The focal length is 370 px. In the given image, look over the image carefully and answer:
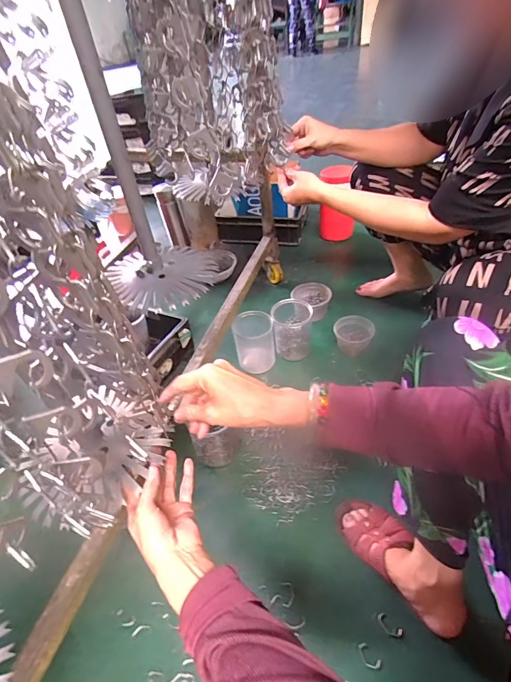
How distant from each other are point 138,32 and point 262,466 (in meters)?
0.822

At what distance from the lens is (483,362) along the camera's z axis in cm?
44.7

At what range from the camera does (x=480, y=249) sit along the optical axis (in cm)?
71.1

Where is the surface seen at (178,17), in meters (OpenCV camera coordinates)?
(-0.114, -0.478, 0.544)

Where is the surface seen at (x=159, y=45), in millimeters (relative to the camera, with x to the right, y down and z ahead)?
(-154, -473, 589)

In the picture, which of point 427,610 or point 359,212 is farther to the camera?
point 359,212

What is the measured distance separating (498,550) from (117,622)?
0.582 metres

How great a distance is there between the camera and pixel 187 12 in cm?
53.8

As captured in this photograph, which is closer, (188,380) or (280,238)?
(188,380)

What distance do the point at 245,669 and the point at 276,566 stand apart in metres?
0.371

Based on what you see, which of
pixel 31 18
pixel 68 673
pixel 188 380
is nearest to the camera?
pixel 188 380

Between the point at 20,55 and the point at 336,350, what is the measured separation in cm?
95.2

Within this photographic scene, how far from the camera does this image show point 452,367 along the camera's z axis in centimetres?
46.2

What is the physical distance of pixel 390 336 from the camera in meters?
1.032

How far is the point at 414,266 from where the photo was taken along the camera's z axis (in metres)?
1.047

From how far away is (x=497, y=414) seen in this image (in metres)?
0.310

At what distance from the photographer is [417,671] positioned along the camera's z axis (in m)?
0.524

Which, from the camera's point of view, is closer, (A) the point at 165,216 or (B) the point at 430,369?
(B) the point at 430,369

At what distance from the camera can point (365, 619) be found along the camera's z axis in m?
0.567

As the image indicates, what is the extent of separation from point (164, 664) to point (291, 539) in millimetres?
265

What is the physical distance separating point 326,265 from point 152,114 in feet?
2.464

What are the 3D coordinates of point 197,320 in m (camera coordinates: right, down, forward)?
(-0.184, -0.066, 1.171)

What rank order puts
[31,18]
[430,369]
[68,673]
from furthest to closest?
[31,18]
[68,673]
[430,369]
